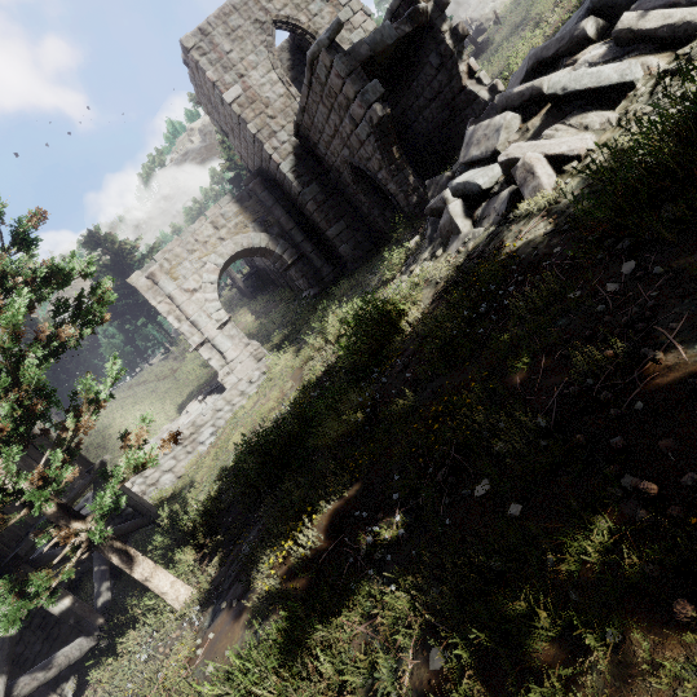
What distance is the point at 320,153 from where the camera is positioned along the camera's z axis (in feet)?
47.9

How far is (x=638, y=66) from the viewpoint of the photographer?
5.57 meters

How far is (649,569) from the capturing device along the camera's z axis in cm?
173

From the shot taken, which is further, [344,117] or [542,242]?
[344,117]

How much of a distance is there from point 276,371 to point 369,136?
7983mm

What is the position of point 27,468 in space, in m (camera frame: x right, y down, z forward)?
(-8.17, 3.07, 9.94)

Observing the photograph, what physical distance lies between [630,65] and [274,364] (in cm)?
1191

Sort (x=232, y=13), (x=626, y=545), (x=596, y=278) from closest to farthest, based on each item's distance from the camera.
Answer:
1. (x=626, y=545)
2. (x=596, y=278)
3. (x=232, y=13)

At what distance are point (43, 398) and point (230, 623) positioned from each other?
3560 millimetres

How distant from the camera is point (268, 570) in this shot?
405cm

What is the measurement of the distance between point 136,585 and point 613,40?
1456 centimetres

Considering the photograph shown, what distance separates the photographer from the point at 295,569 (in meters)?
3.75

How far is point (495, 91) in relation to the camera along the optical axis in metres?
11.7

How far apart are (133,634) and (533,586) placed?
888 centimetres

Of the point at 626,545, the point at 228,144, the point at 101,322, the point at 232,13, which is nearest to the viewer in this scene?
the point at 626,545

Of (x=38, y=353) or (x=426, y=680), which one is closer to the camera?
(x=426, y=680)

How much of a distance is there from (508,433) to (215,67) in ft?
54.1

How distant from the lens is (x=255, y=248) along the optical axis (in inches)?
718

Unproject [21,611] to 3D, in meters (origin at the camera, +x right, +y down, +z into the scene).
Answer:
(-4.16, 3.34, 4.89)

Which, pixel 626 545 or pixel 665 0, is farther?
pixel 665 0

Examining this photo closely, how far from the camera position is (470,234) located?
716 centimetres

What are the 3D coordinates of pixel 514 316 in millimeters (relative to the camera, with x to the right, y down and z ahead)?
(1603, -306, 4163)

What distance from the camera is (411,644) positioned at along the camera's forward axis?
8.05 feet
